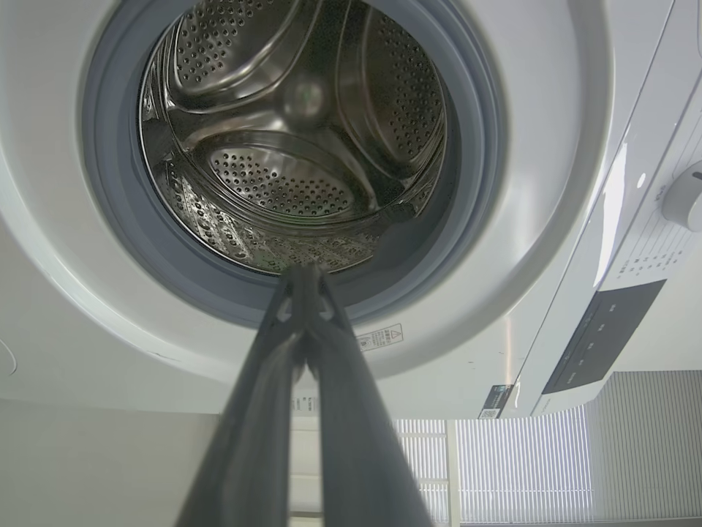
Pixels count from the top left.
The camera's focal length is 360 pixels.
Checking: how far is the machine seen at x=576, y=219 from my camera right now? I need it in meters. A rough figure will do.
0.31 meters
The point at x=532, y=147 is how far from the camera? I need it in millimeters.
293 millimeters
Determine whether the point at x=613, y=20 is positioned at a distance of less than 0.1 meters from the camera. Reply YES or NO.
NO
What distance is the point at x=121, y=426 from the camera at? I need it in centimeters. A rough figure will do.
78 centimeters
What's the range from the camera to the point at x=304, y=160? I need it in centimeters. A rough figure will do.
68 centimeters
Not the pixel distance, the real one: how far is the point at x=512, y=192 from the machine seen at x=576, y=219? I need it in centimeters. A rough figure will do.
6 centimeters
